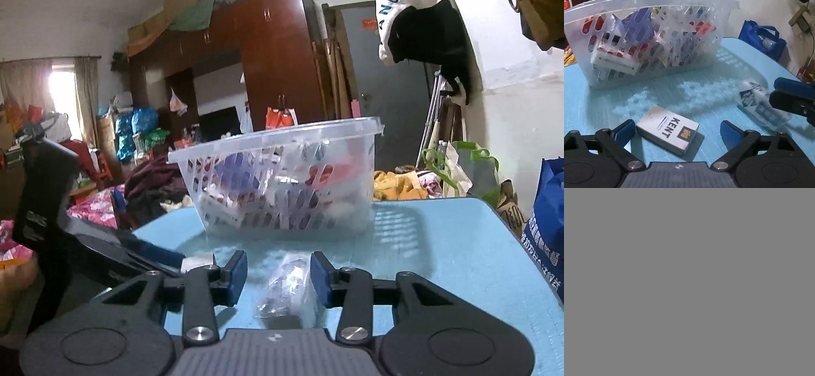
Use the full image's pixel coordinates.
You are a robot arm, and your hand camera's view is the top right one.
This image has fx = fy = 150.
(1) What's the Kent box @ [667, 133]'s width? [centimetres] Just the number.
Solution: 3.8
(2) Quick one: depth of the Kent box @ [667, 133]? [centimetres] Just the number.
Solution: 13.5
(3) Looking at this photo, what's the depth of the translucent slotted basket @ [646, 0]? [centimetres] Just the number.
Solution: 13.2
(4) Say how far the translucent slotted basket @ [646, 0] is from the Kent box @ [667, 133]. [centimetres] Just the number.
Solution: 14.0
